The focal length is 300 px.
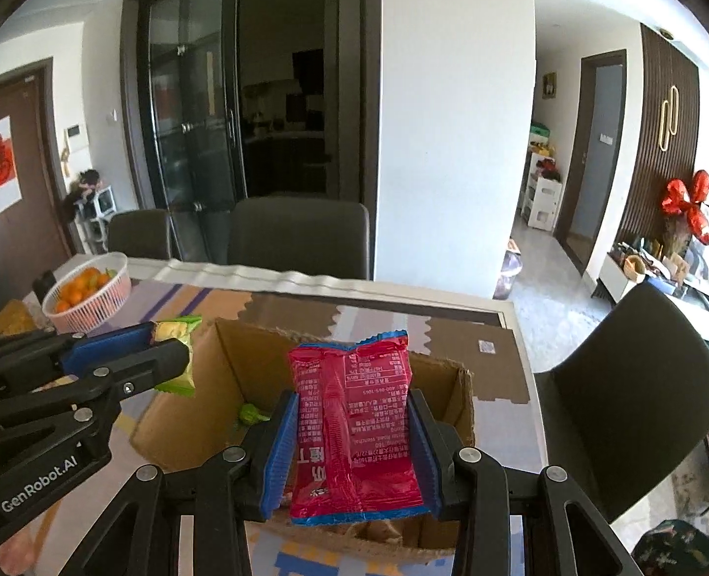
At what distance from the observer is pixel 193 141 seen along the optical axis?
4.627ft

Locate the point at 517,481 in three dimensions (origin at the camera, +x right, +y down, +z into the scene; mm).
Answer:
(45, 51, 61)

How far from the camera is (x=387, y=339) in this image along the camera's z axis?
0.13 meters

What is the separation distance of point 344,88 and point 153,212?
987 millimetres

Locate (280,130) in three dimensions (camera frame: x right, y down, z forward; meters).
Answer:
(-0.853, -1.880, 3.166)

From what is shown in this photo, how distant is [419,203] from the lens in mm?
1230

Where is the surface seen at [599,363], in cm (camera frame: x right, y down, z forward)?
(54.3, 15.1, 49.2)

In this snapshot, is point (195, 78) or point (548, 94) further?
point (548, 94)

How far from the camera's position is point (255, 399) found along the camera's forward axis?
12.69 inches

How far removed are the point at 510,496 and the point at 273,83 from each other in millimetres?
3844

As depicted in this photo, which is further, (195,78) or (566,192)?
(566,192)

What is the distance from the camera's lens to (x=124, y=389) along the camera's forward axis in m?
0.09

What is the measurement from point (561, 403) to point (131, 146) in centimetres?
234.7

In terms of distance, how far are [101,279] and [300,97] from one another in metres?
3.24

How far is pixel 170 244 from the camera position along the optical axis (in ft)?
2.41

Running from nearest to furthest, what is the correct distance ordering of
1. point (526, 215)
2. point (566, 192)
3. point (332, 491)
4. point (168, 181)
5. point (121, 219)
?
point (332, 491)
point (121, 219)
point (168, 181)
point (566, 192)
point (526, 215)

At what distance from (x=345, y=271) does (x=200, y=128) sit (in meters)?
1.36

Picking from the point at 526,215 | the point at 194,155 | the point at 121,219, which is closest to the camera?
the point at 121,219

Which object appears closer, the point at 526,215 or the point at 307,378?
the point at 307,378

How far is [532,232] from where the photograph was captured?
2.85 m

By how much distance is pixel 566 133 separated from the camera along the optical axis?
2.38 m

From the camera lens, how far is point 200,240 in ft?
5.86

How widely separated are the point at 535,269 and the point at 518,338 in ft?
6.96
